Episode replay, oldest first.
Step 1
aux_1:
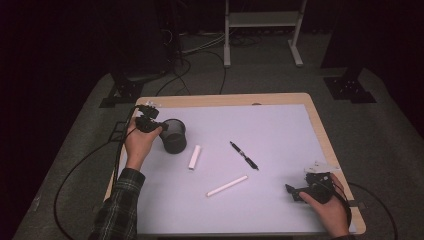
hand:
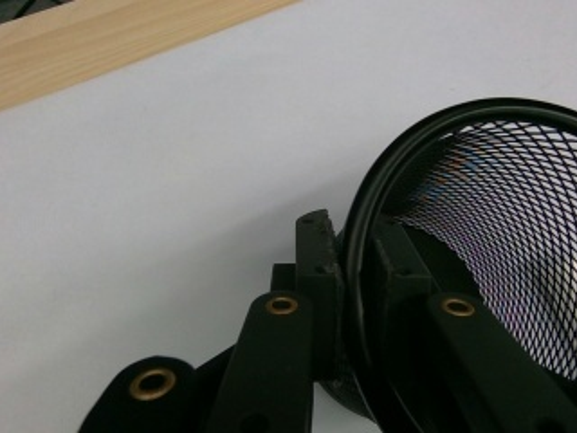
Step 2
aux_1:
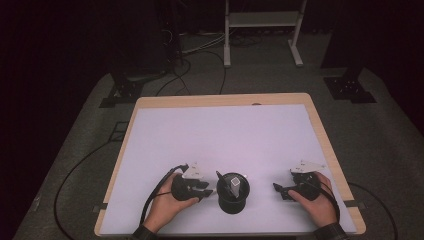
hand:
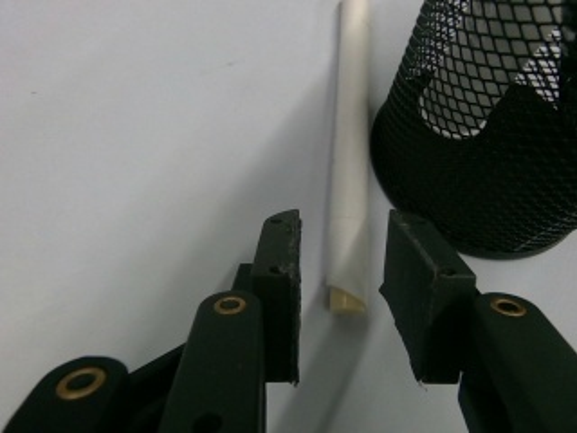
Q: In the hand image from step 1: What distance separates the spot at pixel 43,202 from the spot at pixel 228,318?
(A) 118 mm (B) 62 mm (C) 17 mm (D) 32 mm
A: (A)
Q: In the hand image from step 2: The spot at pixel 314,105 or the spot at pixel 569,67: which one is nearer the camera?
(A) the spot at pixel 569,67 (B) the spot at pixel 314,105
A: (A)
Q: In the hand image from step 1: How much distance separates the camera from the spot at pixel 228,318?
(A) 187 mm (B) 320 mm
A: (A)
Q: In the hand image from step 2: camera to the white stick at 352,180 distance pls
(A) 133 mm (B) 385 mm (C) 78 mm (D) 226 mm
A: (A)
